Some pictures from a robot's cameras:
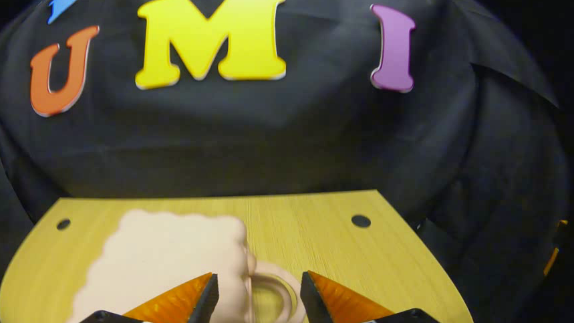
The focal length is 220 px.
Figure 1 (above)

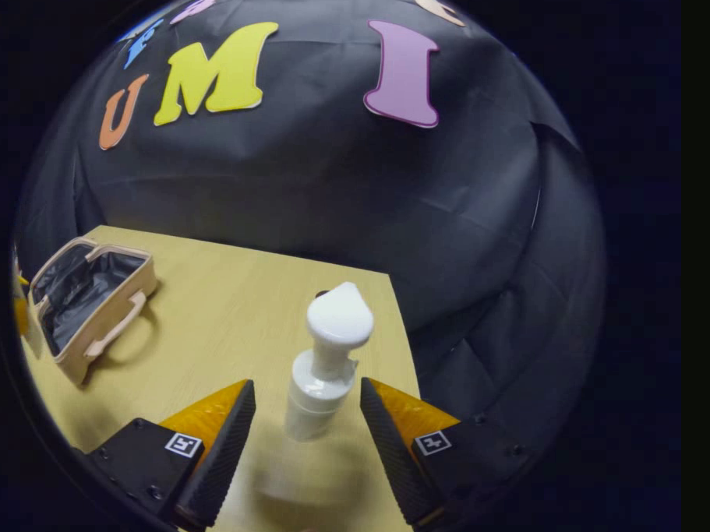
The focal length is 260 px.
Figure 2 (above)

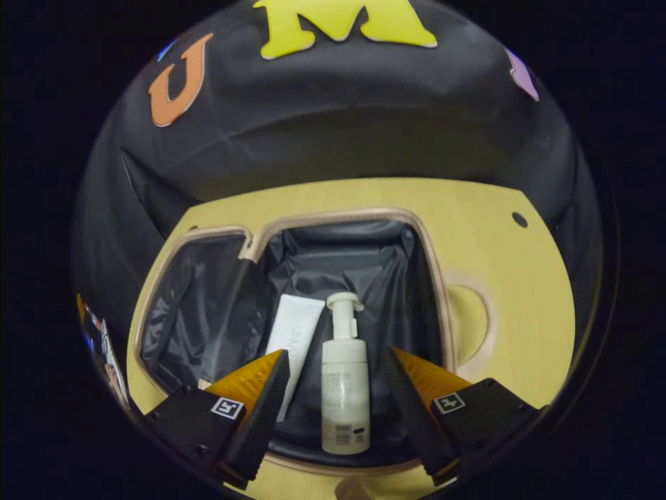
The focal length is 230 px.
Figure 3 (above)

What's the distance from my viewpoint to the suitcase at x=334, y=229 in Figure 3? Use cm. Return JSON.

{"result_cm": 31.9}

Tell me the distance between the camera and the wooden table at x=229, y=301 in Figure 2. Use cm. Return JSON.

{"result_cm": 39.2}

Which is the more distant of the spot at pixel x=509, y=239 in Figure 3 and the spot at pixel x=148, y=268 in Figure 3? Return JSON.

{"result": "spot at pixel x=148, y=268 in Figure 3"}

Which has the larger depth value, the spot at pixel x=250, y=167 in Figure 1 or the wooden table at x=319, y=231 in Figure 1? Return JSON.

{"result": "spot at pixel x=250, y=167 in Figure 1"}

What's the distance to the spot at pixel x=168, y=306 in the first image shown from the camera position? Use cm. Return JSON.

{"result_cm": 7.3}

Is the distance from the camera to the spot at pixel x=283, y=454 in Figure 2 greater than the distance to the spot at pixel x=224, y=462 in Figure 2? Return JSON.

{"result": true}

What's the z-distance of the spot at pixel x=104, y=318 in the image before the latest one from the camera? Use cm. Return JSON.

{"result_cm": 21.9}

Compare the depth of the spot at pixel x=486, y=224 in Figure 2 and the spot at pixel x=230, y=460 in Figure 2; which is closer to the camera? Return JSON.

{"result": "spot at pixel x=230, y=460 in Figure 2"}

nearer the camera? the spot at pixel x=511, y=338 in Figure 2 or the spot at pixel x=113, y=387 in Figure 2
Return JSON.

{"result": "spot at pixel x=113, y=387 in Figure 2"}

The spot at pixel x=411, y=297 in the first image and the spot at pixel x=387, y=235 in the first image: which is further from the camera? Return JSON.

{"result": "spot at pixel x=387, y=235 in the first image"}

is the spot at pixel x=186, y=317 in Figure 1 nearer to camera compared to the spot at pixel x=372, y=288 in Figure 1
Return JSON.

{"result": true}

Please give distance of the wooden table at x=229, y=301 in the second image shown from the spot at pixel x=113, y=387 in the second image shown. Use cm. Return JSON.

{"result_cm": 25.8}

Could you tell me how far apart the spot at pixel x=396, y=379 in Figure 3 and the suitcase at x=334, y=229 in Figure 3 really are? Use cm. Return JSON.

{"result_cm": 24.4}

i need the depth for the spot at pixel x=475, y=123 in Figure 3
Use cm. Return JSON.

{"result_cm": 40.7}

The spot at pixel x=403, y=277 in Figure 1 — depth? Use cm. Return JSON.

{"result_cm": 31.3}

